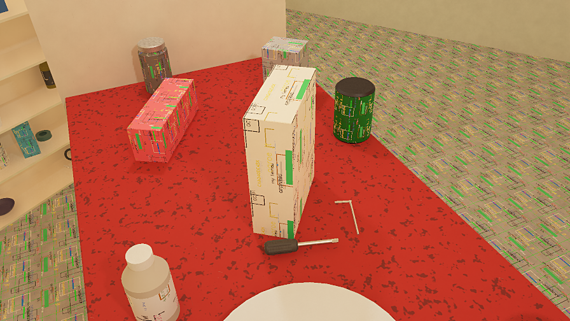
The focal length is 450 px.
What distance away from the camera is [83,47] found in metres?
1.01

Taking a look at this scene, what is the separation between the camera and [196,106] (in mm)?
977

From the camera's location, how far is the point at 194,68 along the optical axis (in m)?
1.15

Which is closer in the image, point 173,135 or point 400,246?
point 400,246

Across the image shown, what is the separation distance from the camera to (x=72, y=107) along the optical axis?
3.319 ft

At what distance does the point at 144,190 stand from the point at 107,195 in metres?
0.06

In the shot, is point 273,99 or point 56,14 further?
point 56,14

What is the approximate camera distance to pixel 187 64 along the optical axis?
113.3cm

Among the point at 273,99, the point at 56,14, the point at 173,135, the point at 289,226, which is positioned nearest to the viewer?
the point at 273,99

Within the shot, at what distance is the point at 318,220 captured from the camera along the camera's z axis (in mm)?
712

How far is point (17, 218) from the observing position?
1.81 meters

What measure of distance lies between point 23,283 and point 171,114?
3.670 ft

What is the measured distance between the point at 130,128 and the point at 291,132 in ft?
1.23

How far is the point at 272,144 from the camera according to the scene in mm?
581

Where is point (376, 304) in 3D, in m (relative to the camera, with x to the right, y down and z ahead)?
(0.116, 0.182, 0.566)

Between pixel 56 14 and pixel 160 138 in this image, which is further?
pixel 56 14

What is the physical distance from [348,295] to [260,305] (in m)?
0.11

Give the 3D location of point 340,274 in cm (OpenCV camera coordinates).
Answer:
(7.7, 16.0, 62.7)

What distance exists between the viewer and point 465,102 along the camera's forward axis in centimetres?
244.7

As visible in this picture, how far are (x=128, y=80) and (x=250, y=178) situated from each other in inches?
24.24

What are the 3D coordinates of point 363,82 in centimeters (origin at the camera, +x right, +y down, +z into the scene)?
(14.7, -14.6, 84.2)

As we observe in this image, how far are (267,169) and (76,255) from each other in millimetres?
1322

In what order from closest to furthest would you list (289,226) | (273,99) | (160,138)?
(273,99) < (289,226) < (160,138)
